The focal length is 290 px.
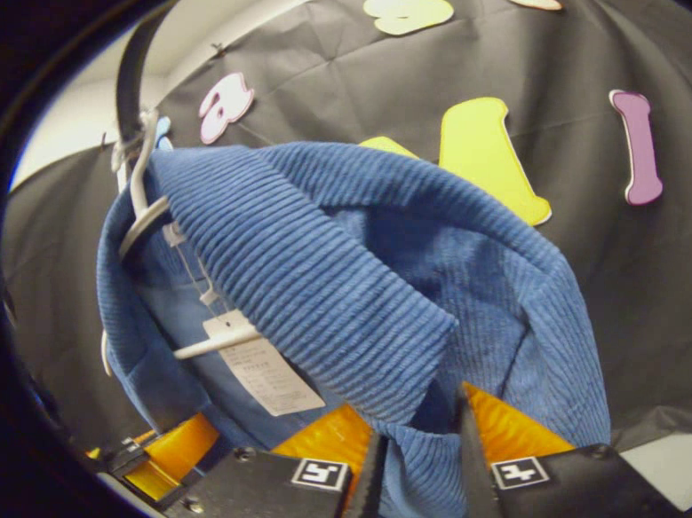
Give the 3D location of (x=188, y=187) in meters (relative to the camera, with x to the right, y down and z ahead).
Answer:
(-0.058, -0.029, 0.087)

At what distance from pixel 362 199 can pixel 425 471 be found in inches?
5.01

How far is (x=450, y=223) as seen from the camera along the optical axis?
4.04 inches

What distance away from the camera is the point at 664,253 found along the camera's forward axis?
326 mm

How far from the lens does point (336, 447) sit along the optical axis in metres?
0.08

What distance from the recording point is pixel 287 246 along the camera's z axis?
0.09m

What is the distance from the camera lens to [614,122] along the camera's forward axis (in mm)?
314

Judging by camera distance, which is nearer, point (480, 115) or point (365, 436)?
point (365, 436)

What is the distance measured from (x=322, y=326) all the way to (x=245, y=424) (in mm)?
170

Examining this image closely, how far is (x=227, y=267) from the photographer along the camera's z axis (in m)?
0.09

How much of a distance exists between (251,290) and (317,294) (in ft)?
0.07

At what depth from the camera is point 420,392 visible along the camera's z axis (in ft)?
0.27

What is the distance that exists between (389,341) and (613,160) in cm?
61.7

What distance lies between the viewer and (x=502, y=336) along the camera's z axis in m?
0.11

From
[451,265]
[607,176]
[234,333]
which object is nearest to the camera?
[451,265]

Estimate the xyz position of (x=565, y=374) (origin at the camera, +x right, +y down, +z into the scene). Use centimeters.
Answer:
(8.7, 5.5, 8.1)

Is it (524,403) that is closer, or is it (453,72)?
(524,403)

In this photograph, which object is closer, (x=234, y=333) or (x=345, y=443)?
(x=345, y=443)

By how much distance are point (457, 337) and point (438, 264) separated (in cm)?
3.9

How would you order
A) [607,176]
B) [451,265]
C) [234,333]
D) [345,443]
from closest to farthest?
[345,443]
[451,265]
[234,333]
[607,176]

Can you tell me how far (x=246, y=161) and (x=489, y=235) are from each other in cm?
9.9

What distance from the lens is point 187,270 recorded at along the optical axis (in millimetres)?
153

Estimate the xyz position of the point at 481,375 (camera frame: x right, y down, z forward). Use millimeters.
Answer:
(61, 63, 112)
